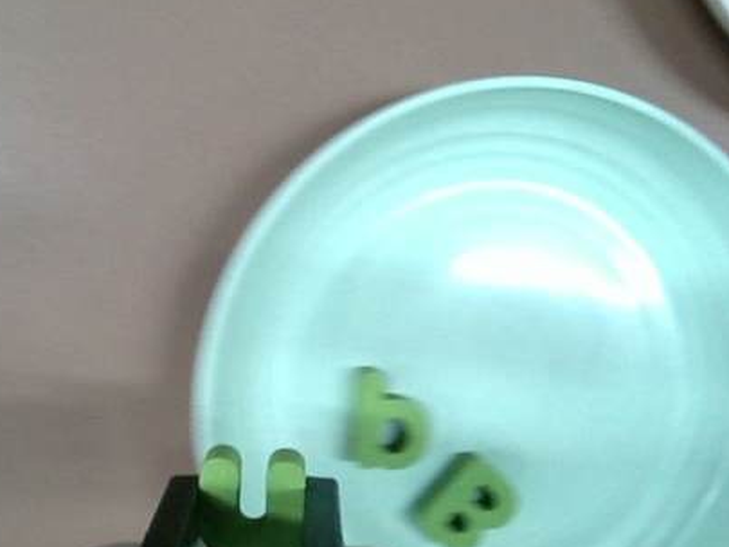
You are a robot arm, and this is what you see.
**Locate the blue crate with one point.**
The camera can't see the blue crate from here.

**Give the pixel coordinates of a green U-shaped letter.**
(254, 537)

